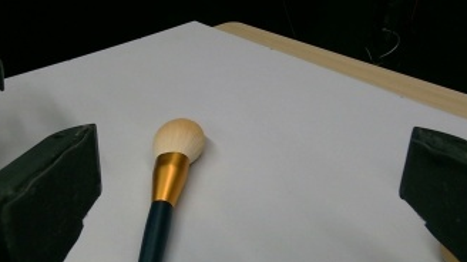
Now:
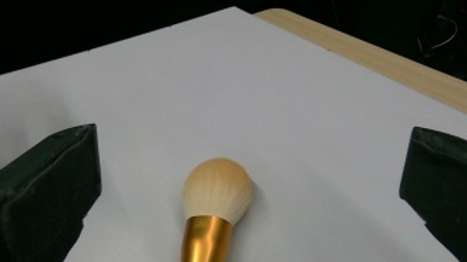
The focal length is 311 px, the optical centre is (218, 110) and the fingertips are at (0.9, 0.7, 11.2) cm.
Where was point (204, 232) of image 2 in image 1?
[168, 162]
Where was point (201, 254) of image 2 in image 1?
[166, 174]
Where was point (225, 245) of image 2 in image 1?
[184, 171]
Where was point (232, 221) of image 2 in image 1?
[189, 156]
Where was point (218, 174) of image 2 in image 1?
[178, 125]
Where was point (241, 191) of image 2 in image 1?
[195, 136]
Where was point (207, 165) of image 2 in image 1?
[170, 122]
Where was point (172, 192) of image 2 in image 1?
[145, 150]
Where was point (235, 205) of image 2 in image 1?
[191, 145]
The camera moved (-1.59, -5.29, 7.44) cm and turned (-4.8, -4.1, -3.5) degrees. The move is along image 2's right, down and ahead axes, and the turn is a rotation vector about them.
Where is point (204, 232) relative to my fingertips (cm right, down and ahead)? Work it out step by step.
In image 1: (168, 162)
Lens distortion: small
Without the rotation = (168, 162) rotated by (4.8, 4.1, 3.5) degrees = (189, 133)
Disparity in y = 133 - 232 = -99 px
Pixels from centre = 133 - 110 = 23 px
Depth = (focal length * move down - pixels from centre * move ahead) / disparity = (311 * (-5.29) - 23 * 7.44) / (-99) = (-1645.19 - 171.12) / (-99) = -1816.31 / (-99) = 18.3 cm
Right of the camera = (x - centre x) * depth / focal length = (204 - 218) * 18.3 / 311 = -0.8 cm
Down from the camera = (y - centre y) * depth / focal length = (232 - 110) * 18.3 / 311 = 7.2 cm
From the fingertips = (right, down, depth) - fingertips = (-0.8, 7.2, 18.3) - (0.9, 0.7, 11.2) = (-1.7, 6.5, 7.1) cm
Between the fingers? no
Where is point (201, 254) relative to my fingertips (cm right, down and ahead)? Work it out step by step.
In image 1: (166, 174)
Lens distortion: small
Without the rotation = (166, 174) rotated by (4.8, 4.1, 3.5) degrees = (186, 144)
Disparity in y = 144 - 254 = -110 px
Pixels from centre = 144 - 110 = 34 px
Depth = (focal length * move down - pixels from centre * move ahead) / disparity = (311 * (-5.29) - 34 * 7.44) / (-110) = (-1645.19 - 252.96) / (-110) = -1898.15 / (-110) = 17.3 cm
Right of the camera = (x - centre x) * depth / focal length = (201 - 218) * 17.3 / 311 = -0.9 cm
Down from the camera = (y - centre y) * depth / focal length = (254 - 110) * 17.3 / 311 = 8.0 cm
From the fingertips = (right, down, depth) - fingertips = (-0.9, 8.0, 17.3) - (0.9, 0.7, 11.2) = (-1.8, 7.3, 6.1) cm
Between the fingers? no
